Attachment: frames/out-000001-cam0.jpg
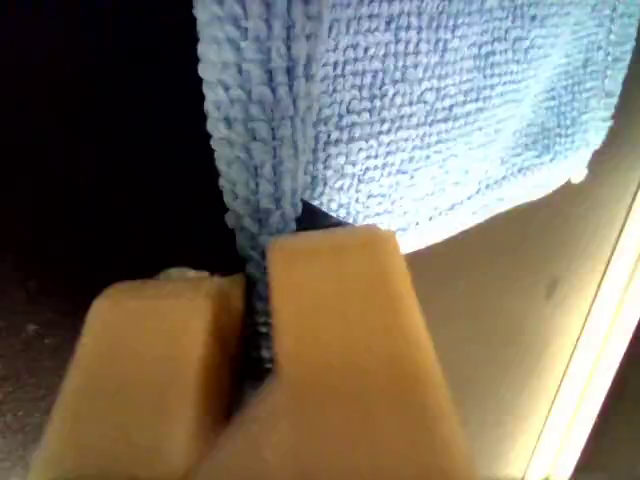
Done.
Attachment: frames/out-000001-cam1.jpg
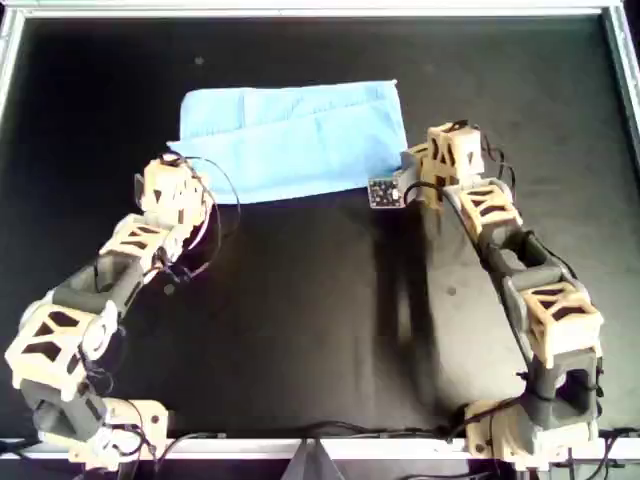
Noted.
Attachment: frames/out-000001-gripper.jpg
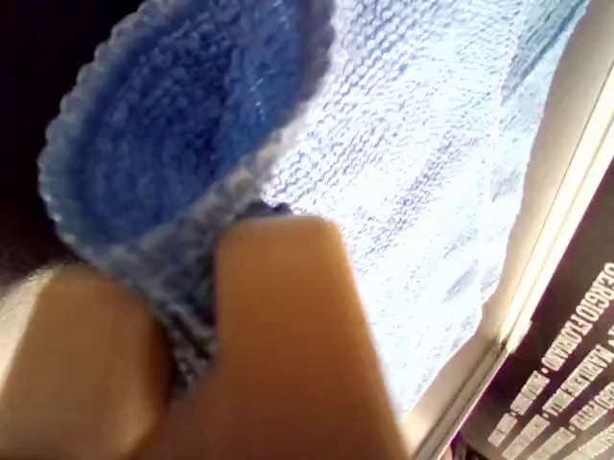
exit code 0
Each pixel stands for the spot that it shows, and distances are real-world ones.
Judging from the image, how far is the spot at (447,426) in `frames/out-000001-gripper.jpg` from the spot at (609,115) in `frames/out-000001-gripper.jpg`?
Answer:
roughly 41.5 centimeters
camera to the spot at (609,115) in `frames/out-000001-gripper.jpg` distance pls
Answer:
roughly 35.6 centimeters
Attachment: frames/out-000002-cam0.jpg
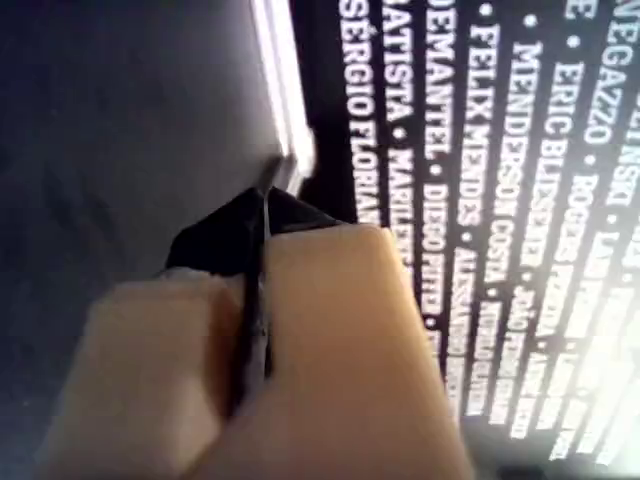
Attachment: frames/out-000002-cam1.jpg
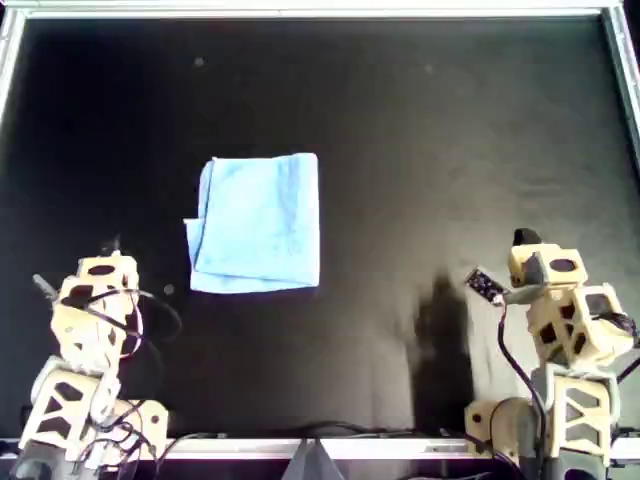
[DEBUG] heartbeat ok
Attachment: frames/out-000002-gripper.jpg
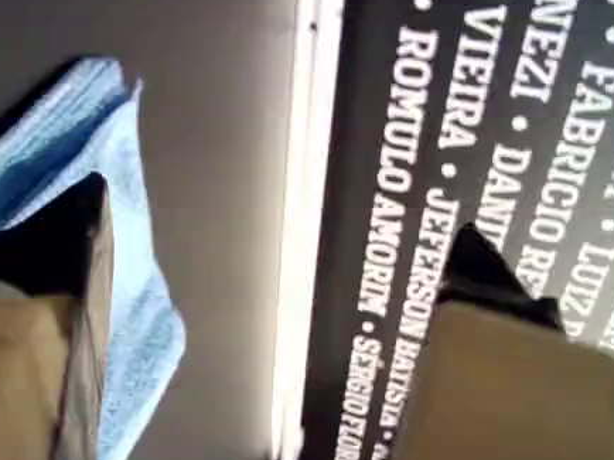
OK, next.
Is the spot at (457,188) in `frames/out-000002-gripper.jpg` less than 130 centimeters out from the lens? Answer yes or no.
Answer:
yes
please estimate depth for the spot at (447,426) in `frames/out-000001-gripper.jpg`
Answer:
roughly 61.8 centimeters
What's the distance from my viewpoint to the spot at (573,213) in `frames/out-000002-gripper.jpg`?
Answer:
roughly 63.4 centimeters
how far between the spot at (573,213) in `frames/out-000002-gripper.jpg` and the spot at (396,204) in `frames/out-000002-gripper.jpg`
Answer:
roughly 14.3 centimeters
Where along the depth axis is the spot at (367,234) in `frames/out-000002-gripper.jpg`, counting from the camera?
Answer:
roughly 70.4 centimeters
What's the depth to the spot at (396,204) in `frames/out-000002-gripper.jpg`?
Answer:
roughly 67.5 centimeters
